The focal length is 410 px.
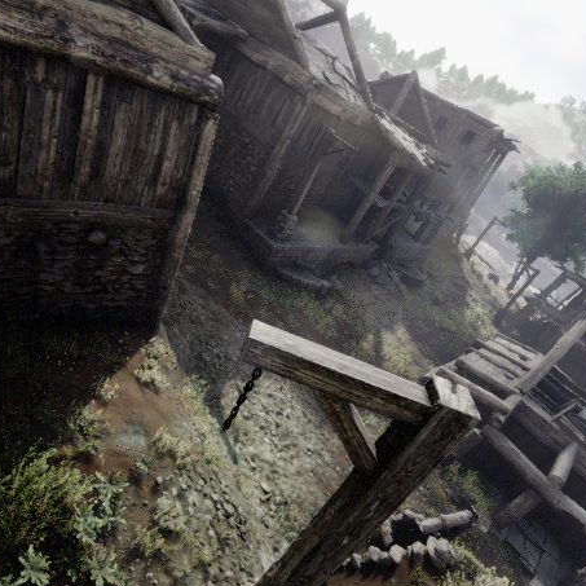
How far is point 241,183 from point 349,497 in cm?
1587

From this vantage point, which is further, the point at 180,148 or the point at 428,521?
the point at 428,521

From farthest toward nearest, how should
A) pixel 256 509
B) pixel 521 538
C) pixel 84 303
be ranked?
pixel 521 538
pixel 256 509
pixel 84 303

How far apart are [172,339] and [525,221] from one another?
3753cm

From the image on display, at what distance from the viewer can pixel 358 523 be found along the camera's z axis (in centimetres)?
312

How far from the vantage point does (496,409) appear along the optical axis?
45.4 ft

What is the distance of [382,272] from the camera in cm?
2368

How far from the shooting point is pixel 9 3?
4710 mm

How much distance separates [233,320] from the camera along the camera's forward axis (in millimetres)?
13785

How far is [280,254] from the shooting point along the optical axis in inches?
664

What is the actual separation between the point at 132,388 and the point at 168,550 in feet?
9.39

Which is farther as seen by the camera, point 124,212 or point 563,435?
point 563,435

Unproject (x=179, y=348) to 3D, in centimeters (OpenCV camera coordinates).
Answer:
(-295, 142, 1078)

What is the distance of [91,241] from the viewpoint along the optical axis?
7.20 meters

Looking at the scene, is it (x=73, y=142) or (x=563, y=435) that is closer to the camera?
(x=73, y=142)

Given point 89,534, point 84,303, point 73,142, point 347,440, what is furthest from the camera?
point 84,303

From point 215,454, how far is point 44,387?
3540 mm

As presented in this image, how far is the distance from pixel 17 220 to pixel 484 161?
106 ft

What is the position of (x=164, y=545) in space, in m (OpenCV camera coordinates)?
(-1.72, 3.37, 5.67)

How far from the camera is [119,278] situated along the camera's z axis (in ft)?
26.9

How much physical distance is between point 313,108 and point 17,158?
1279 centimetres

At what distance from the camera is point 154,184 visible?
7.36 metres

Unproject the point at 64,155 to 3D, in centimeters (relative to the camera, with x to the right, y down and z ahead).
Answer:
(-342, -206, 611)
